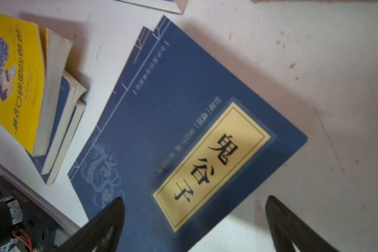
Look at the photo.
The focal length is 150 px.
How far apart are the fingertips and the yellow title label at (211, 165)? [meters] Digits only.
0.026
